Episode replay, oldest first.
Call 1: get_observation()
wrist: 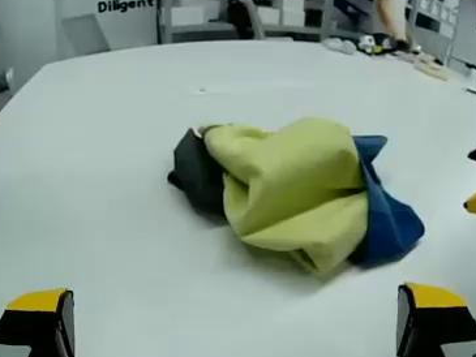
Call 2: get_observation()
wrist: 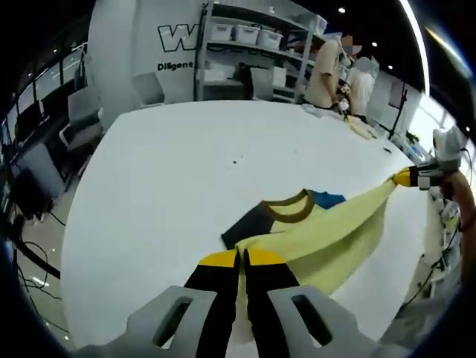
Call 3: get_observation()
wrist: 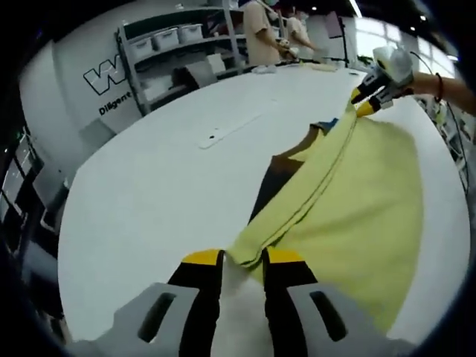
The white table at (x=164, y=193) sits 211 millimeters from the camera.
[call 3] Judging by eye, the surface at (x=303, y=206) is 145 millimeters from the camera.
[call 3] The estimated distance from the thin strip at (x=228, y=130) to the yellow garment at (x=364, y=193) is 265 millimeters.
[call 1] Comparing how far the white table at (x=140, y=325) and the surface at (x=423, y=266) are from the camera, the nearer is the white table at (x=140, y=325).
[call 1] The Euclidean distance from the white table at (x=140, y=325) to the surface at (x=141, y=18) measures 2698 millimeters.
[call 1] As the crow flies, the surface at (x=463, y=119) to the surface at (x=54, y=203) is 902 millimeters.
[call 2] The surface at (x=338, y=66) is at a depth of 970 millimeters.
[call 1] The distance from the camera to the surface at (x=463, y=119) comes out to 563 millimeters.
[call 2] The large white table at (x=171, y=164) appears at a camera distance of 387 millimeters.
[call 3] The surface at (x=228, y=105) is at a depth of 434 millimeters.
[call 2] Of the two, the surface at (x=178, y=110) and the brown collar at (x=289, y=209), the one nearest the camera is the brown collar at (x=289, y=209).
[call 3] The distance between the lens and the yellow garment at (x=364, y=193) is 140 millimeters.
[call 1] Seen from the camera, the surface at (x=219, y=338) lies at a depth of 167 millimeters.
